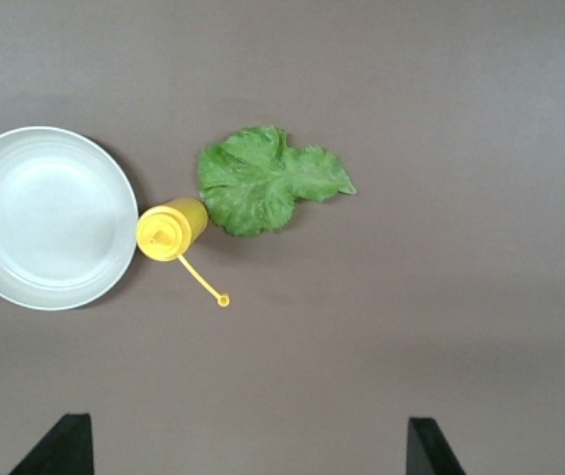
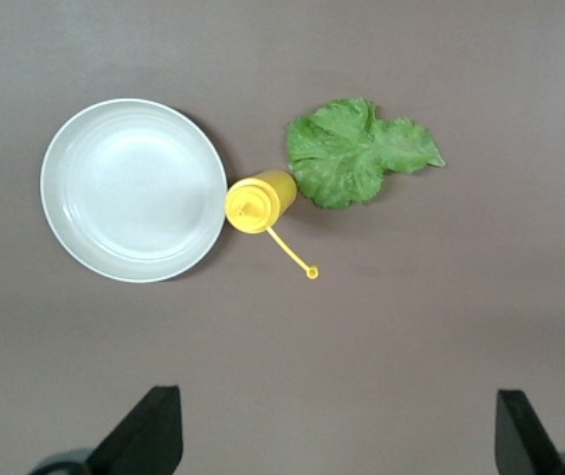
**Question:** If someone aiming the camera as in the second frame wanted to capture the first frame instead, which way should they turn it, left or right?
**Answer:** right

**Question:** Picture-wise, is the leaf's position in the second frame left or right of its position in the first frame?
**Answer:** right

